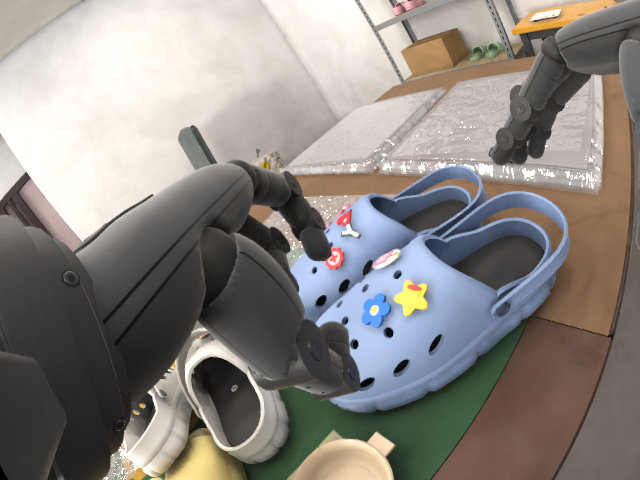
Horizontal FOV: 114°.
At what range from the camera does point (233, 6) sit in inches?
104.24

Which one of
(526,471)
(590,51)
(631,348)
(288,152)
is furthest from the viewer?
(288,152)

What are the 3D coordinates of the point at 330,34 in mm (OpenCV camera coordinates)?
(101, -1986, 2657)

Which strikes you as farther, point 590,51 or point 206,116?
point 206,116

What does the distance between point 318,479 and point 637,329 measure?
3.652 feet

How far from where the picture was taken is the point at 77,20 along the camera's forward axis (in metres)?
1.816

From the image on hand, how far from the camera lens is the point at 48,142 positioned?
1936 mm

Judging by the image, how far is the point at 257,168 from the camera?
0.143 m

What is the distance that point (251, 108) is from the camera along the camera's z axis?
117.45 inches

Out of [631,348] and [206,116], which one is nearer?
[631,348]

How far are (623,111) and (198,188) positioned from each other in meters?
0.700

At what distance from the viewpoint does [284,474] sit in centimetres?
27.8

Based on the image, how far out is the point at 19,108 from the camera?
5.586ft

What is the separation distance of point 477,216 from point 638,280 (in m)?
1.073

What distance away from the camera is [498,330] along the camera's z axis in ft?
0.848

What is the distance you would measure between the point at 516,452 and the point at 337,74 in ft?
11.221

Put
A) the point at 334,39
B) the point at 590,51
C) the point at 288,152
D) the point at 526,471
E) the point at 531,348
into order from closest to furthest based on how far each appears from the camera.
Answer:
the point at 590,51 < the point at 526,471 < the point at 531,348 < the point at 334,39 < the point at 288,152

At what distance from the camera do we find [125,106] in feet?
7.513

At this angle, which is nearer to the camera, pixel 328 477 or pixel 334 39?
pixel 328 477

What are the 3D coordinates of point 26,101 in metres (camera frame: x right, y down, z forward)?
(-2.509, -1.184, 1.730)

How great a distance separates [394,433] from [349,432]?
0.049m

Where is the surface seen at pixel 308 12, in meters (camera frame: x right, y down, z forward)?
(-0.112, -2.224, 2.584)

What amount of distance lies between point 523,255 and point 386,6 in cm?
261.2
